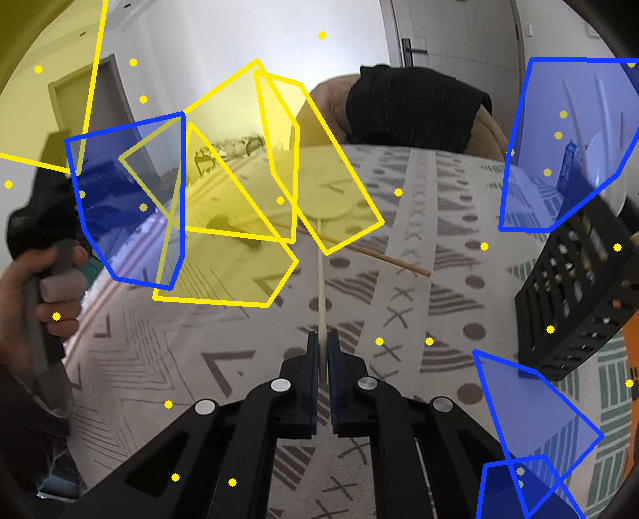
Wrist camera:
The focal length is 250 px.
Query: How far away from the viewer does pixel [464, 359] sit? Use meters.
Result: 0.137m
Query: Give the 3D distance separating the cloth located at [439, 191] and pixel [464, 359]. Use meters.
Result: 0.220m
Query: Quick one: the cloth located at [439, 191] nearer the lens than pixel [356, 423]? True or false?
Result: False
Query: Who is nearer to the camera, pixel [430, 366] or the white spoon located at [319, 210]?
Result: Pixel [430, 366]
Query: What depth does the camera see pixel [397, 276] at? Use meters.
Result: 0.195m
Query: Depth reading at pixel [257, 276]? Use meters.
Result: 0.225m
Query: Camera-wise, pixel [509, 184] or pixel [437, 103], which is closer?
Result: Pixel [509, 184]
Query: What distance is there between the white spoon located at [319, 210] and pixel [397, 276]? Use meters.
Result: 0.128m
